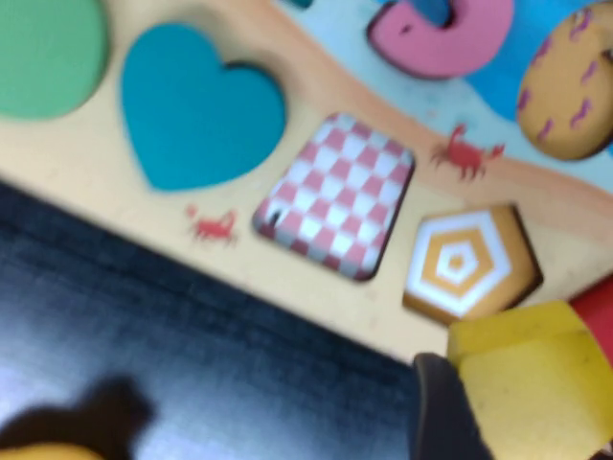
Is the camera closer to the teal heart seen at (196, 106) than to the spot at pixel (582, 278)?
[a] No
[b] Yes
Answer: b
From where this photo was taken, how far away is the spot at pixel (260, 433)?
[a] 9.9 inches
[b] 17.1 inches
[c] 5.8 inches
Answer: c
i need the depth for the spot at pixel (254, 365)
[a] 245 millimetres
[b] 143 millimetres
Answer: b
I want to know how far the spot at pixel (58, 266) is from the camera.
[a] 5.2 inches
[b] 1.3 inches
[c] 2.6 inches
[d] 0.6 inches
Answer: a
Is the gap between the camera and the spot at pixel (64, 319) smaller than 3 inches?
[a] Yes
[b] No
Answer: b
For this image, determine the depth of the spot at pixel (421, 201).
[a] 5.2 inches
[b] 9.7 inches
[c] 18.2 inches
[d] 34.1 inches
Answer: a
